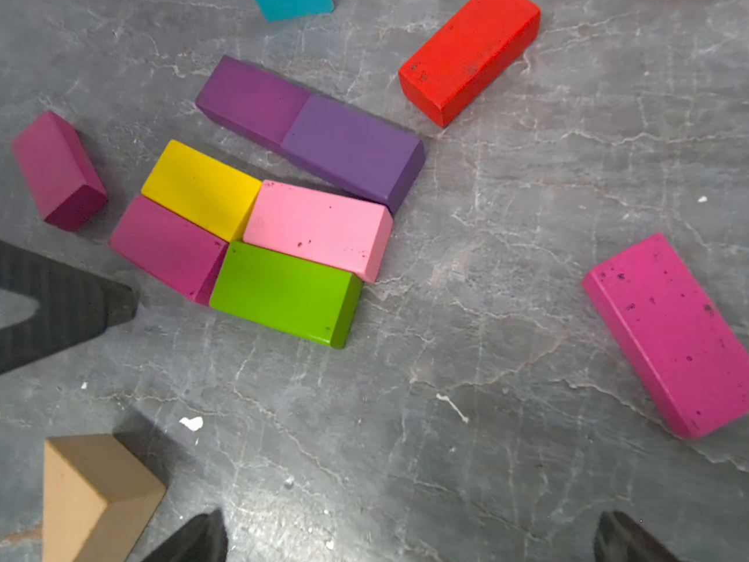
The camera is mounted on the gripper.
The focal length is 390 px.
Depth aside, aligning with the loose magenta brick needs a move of 8.7 cm to the right and 2.3 cm up.
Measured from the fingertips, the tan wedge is 12.9 cm away.
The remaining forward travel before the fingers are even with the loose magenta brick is 5.1 cm.
